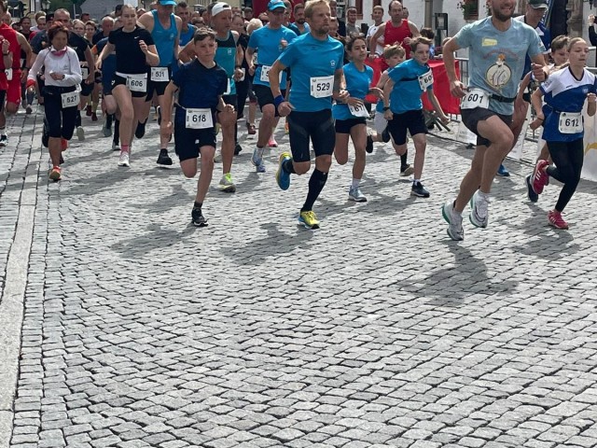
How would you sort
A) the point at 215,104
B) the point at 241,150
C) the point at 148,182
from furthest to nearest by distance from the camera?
the point at 241,150, the point at 148,182, the point at 215,104

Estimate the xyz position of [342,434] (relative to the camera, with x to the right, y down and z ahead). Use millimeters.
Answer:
(182, 866, 5062)

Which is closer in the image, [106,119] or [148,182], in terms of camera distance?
[148,182]

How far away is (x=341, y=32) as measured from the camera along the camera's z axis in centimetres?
2219

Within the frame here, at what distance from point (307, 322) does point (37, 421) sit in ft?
6.74

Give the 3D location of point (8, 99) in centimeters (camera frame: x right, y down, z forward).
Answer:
(-405, -174, 1722)

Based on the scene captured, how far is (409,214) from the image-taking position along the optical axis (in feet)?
35.9

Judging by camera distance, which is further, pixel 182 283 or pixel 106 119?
pixel 106 119

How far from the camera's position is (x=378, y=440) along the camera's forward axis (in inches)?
196

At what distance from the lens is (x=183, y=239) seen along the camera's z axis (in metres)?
9.77

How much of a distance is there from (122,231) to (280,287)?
2623 mm

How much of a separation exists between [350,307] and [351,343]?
2.78ft

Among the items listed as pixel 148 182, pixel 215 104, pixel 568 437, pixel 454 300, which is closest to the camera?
pixel 568 437

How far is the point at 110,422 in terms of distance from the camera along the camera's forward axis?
528cm

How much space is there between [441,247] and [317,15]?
7.39ft

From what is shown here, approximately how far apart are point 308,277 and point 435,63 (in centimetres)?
1200

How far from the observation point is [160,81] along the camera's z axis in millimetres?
14836

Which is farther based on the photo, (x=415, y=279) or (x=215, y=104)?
(x=215, y=104)

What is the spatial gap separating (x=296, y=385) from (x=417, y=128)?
277 inches

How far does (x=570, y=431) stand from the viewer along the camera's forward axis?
5020mm

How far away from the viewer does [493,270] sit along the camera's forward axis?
8.38 metres

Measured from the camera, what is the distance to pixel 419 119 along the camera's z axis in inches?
495

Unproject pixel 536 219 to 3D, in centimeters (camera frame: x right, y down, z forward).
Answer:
(204, -4, 1052)
